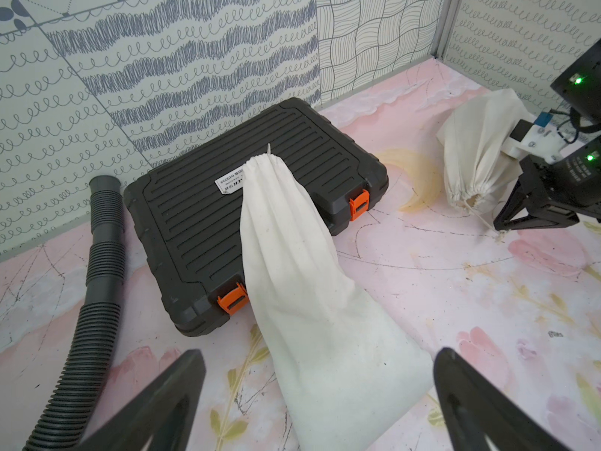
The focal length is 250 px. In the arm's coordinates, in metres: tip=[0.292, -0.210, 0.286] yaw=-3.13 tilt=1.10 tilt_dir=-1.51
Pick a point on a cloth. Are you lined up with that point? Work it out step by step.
Cloth: at (354, 371)
Going straight down, the gripper lands at: (338, 395)
Error right in the image ~ 0.016 m
Error up in the image ~ 0.018 m
Image right, in the arm's axes = (cos(yaw), sin(yaw)) = (cos(-3.13), sin(-3.13)) = (-1.000, -0.012)
Image up, in the arm's axes = (-sin(yaw), cos(yaw)) = (0.012, -1.000)
Move = error right * image right + error up * image up = 0.016 * (-1.000, -0.012) + 0.018 * (0.012, -1.000) = (-0.016, -0.018) m
Target = tip + move = (0.292, -0.210) + (-0.016, -0.018) = (0.276, -0.228) m
Length of the move = sqrt((-0.016)**2 + (-0.018)**2) = 0.024 m
Lined up (within 0.02 m)? 0.024 >= 0.02, so no
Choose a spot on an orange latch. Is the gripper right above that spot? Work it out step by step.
Orange latch: at (234, 299)
Going straight down, the gripper lands at: (338, 395)
Error right in the image ~ -0.133 m
Error up in the image ~ 0.102 m
Image right, in the arm's axes = (cos(yaw), sin(yaw)) = (cos(-3.13), sin(-3.13)) = (-1.000, -0.012)
Image up, in the arm's axes = (-sin(yaw), cos(yaw)) = (0.012, -1.000)
Move = error right * image right + error up * image up = -0.133 * (-1.000, -0.012) + 0.102 * (0.012, -1.000) = (0.134, -0.100) m
Target = tip + move = (0.292, -0.210) + (0.134, -0.100) = (0.426, -0.310) m
Length of the move = sqrt(0.134**2 + (-0.100)**2) = 0.167 m
Lined up (within 0.02 m)? 0.167 >= 0.02, so no
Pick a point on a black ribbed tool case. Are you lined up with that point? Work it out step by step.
Black ribbed tool case: at (186, 218)
Going straight down, the gripper lands at: (338, 395)
Error right in the image ~ -0.214 m
Error up in the image ~ 0.208 m
Image right, in the arm's axes = (cos(yaw), sin(yaw)) = (cos(-3.13), sin(-3.13)) = (-1.000, -0.012)
Image up, in the arm's axes = (-sin(yaw), cos(yaw)) = (0.012, -1.000)
Move = error right * image right + error up * image up = -0.214 * (-1.000, -0.012) + 0.208 * (0.012, -1.000) = (0.216, -0.205) m
Target = tip + move = (0.292, -0.210) + (0.216, -0.205) = (0.508, -0.415) m
Length of the move = sqrt(0.216**2 + (-0.205)**2) = 0.298 m
Lined up (within 0.02 m)? 0.298 >= 0.02, so no
